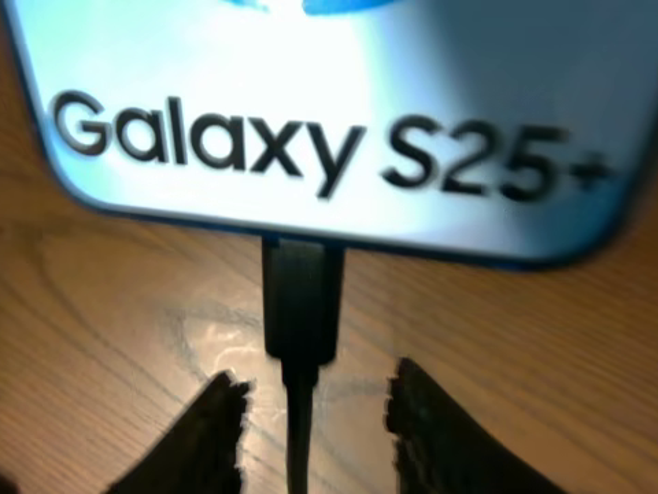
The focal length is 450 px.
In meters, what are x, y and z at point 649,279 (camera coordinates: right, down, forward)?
(0.163, 0.016, 0.236)

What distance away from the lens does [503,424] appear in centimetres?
24.5

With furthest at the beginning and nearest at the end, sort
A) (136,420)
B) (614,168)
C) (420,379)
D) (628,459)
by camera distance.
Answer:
(136,420)
(628,459)
(420,379)
(614,168)

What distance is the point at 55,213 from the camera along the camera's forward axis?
271 millimetres

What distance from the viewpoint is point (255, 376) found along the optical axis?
25.9cm

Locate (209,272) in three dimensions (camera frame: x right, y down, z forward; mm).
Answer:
(-72, 15, 261)

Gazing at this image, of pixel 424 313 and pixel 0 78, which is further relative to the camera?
pixel 0 78

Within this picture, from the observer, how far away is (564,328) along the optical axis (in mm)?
240

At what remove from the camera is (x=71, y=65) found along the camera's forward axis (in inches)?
2.05

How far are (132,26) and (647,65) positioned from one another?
0.176 ft

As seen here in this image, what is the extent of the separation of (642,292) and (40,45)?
0.27m

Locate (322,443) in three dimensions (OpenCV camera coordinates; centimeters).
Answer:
(-0.4, 11.3, 25.5)

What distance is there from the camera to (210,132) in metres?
0.05

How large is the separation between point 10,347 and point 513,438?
311mm

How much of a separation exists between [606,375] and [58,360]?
12.56 inches

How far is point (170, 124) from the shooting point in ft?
0.18

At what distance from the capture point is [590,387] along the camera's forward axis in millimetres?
240

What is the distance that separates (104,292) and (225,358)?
0.285 feet

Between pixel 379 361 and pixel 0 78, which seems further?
pixel 0 78

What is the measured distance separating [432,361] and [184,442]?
20.3 cm

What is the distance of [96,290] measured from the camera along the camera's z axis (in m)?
0.27

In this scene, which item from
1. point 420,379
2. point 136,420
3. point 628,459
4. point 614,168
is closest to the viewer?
point 614,168

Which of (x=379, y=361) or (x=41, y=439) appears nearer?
(x=379, y=361)
